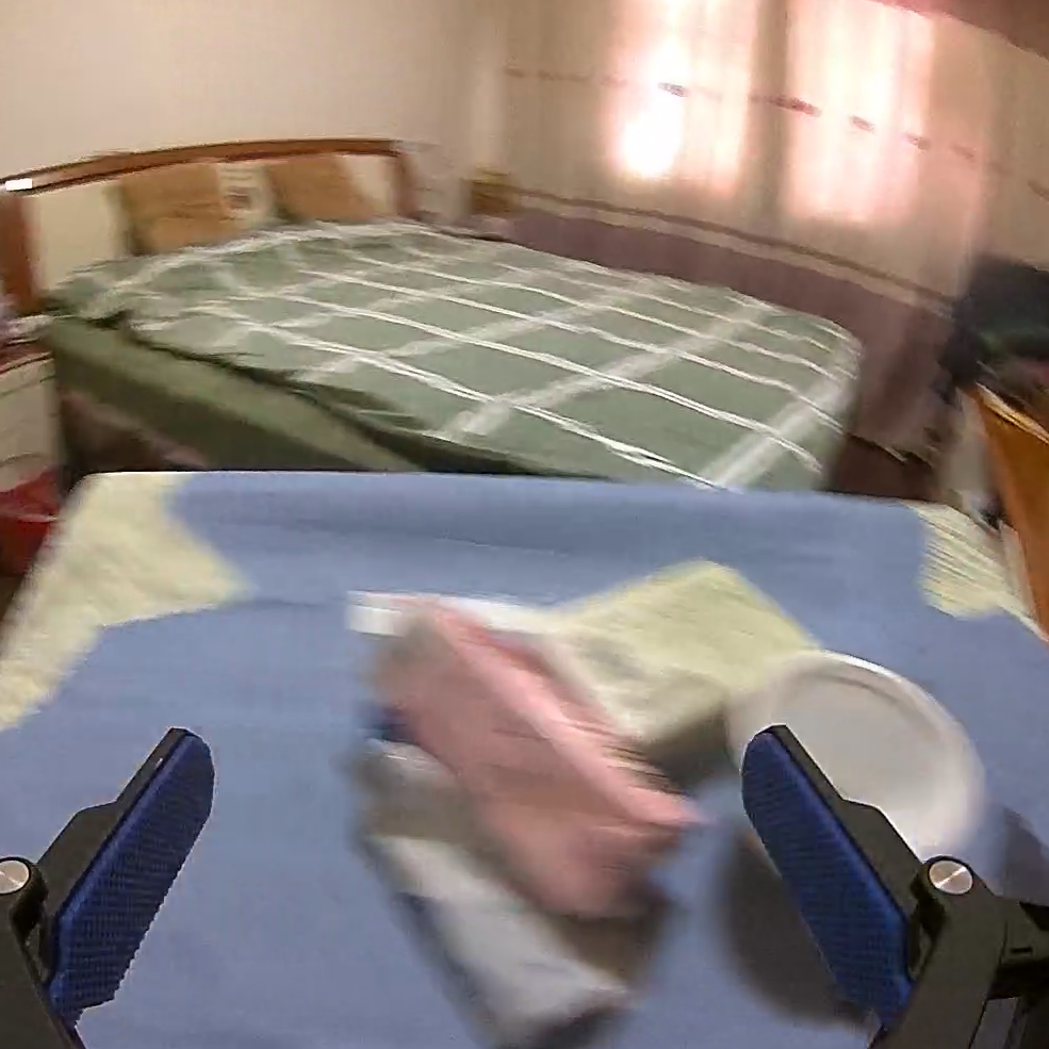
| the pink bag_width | 4.7 centimeters. |
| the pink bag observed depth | 17.4 centimeters. |
